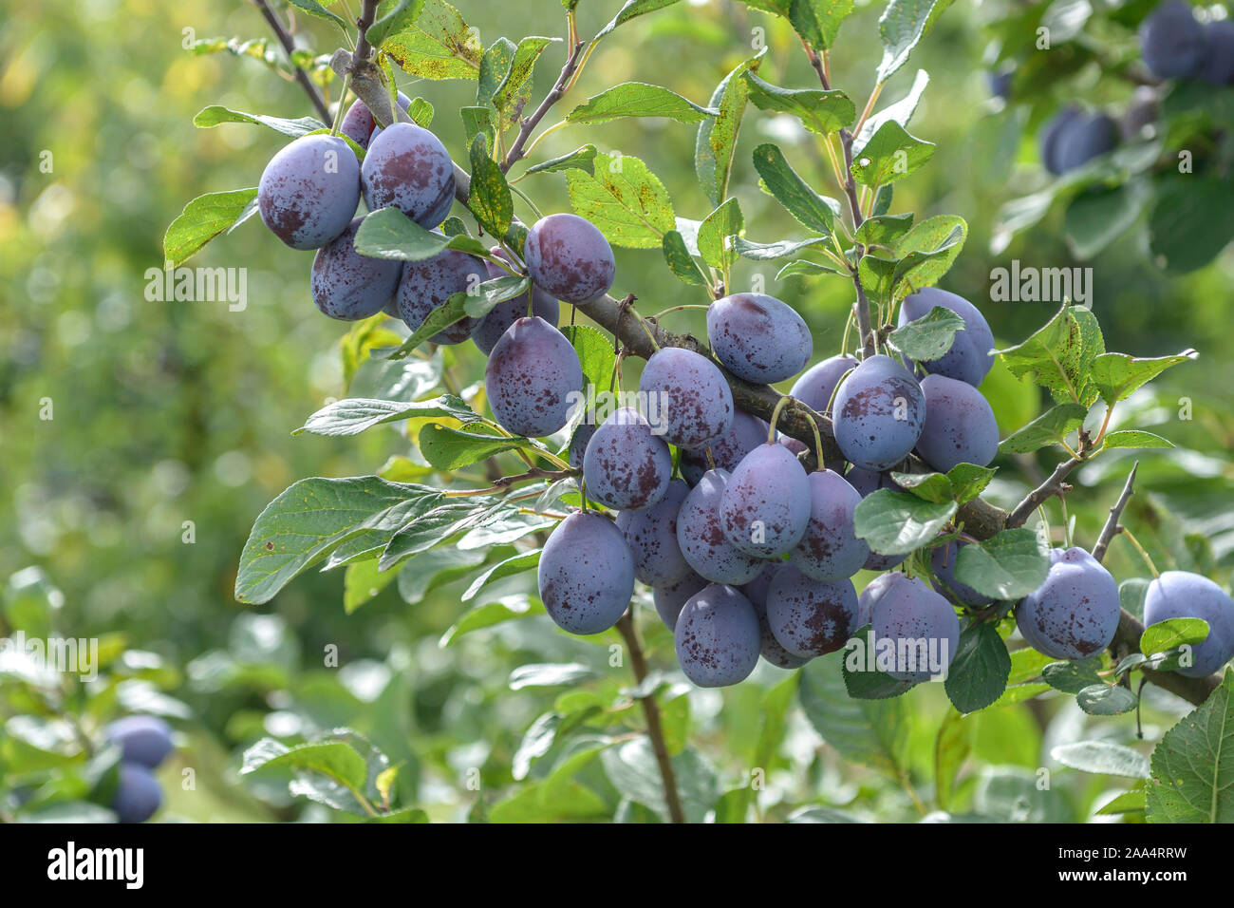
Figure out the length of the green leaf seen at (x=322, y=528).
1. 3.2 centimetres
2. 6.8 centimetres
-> 2. 6.8 centimetres
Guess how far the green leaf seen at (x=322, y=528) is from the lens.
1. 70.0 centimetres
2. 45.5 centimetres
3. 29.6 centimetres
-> 2. 45.5 centimetres
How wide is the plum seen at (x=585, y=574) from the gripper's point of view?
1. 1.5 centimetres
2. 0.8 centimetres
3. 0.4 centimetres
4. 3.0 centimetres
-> 4. 3.0 centimetres
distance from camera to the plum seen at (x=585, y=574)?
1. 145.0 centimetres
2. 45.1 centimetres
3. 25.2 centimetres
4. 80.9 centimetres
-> 2. 45.1 centimetres
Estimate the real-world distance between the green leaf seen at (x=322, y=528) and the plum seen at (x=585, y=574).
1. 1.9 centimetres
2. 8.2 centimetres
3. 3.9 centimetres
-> 2. 8.2 centimetres
